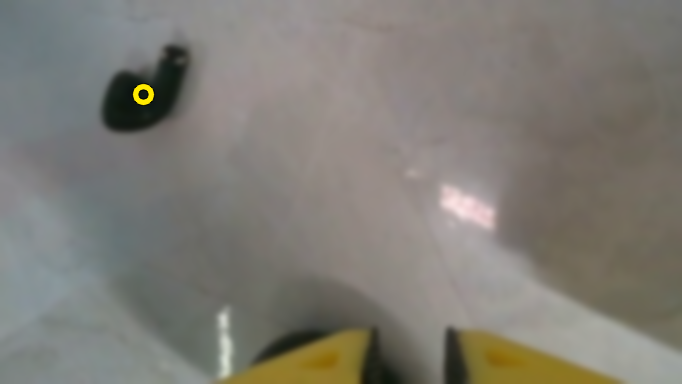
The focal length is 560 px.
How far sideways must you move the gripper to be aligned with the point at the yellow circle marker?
left: 6.9 cm
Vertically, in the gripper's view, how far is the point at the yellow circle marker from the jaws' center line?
up: 2.1 cm
